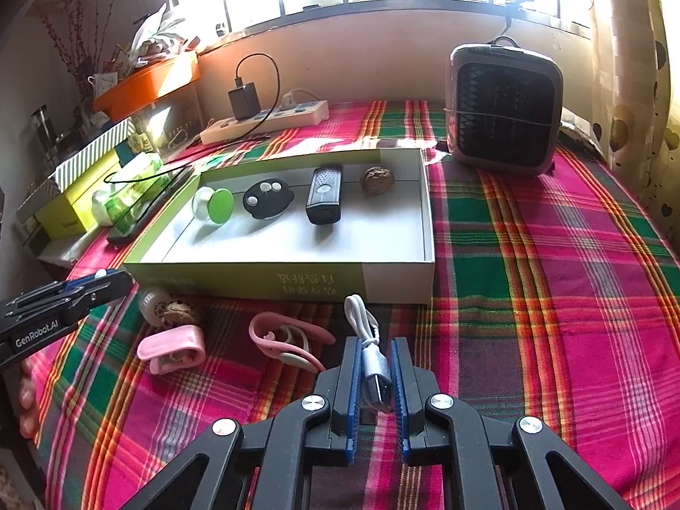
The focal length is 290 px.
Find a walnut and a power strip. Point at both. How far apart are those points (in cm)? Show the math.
Walnut: pixel (375, 181), depth ~ 24.0 cm
Power strip: pixel (313, 112), depth ~ 41.1 cm
Difference across the image ~ 20.5 cm
Depth difference = 41.1 - 24.0 = 17.1 cm
Distance = sqrt(difference across the image**2 + depth difference**2) = sqrt(20.5**2 + 17.1**2) = 26.7 cm
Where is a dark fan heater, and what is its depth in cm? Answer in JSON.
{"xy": [504, 94], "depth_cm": 20.9}
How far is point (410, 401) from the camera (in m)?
0.077
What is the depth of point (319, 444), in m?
0.065
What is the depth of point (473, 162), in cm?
27.4
